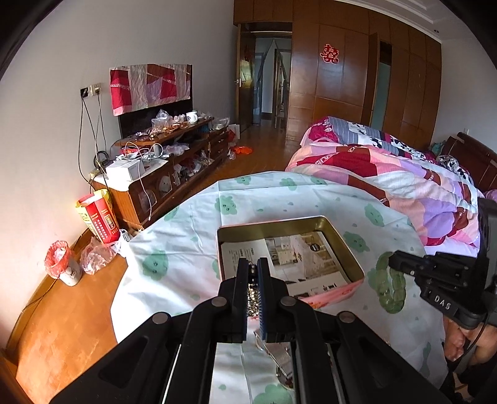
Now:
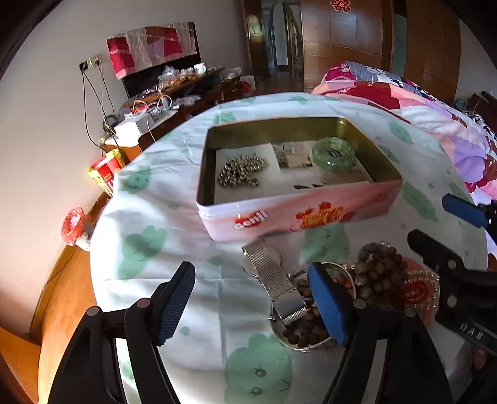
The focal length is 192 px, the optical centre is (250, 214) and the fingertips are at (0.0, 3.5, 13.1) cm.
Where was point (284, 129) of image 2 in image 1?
[275, 227]
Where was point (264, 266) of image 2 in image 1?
[272, 346]
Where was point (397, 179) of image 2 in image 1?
[360, 279]
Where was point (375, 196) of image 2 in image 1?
[342, 292]
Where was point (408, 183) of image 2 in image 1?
[373, 269]
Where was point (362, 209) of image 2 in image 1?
[334, 300]
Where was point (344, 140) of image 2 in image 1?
[323, 233]
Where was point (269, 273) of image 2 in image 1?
[276, 351]
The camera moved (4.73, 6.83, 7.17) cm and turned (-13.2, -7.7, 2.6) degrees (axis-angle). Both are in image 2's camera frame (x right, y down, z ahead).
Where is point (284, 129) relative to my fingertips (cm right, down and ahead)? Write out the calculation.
In image 1: (275, 227)
Lens distortion: too large to triangulate
Depth ≈ 25.2 cm
Right of the camera ≈ 4.8 cm
Down from the camera ≈ -12.2 cm
Offset = (right, down, depth) - fingertips = (4.8, -12.2, 25.2) - (0.0, 3.5, 13.1) = (4.8, -15.7, 12.1) cm
Would the fingertips close on that exact spot? no
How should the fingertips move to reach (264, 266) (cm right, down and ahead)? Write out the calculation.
In image 1: (272, 346)
Lens distortion: too large to triangulate
Depth ≈ 14.1 cm
Right of the camera ≈ 1.1 cm
Down from the camera ≈ 4.0 cm
Offset = (right, down, depth) - fingertips = (1.1, 4.0, 14.1) - (0.0, 3.5, 13.1) = (1.1, 0.5, 1.0) cm
Would the fingertips close on that exact spot? maybe
